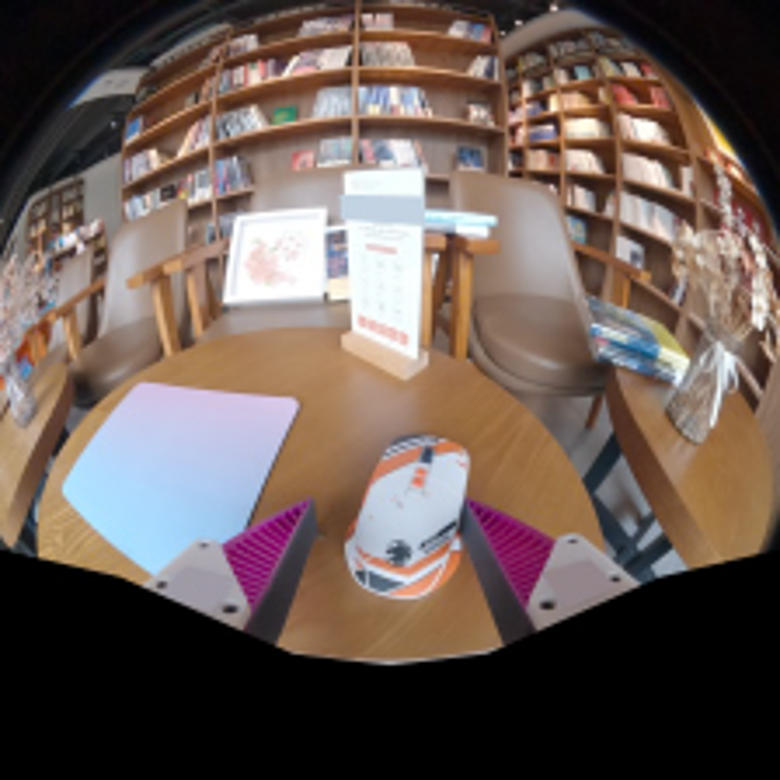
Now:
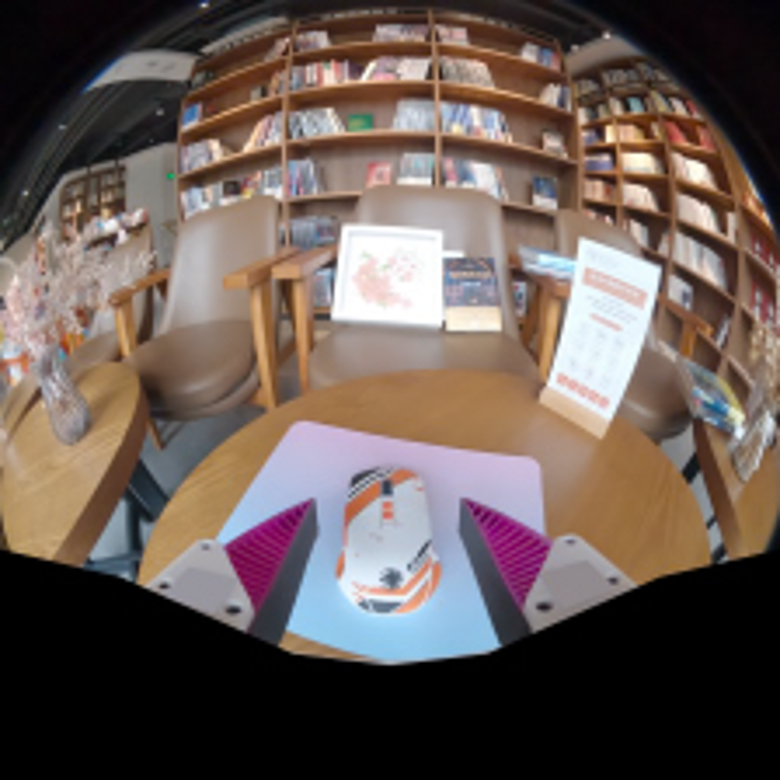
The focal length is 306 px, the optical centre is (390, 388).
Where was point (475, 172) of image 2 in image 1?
[394, 150]
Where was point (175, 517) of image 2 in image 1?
[64, 456]
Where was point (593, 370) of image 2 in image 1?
[384, 305]
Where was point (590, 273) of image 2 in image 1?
[358, 203]
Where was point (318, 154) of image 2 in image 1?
[245, 151]
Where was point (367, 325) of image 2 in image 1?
[256, 305]
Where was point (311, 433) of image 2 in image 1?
[143, 391]
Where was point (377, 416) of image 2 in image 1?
[189, 373]
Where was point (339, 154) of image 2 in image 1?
[265, 148]
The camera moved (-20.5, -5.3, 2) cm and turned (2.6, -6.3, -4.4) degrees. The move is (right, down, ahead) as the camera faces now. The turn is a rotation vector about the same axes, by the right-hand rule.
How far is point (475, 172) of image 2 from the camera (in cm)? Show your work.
Match in image 1: (394, 150)
Lens distortion: too large to triangulate
Estimated depth ≈ 129.7 cm
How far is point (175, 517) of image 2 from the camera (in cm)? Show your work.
Match in image 1: (64, 456)
Lens distortion: too large to triangulate
Estimated depth ≈ 20.9 cm
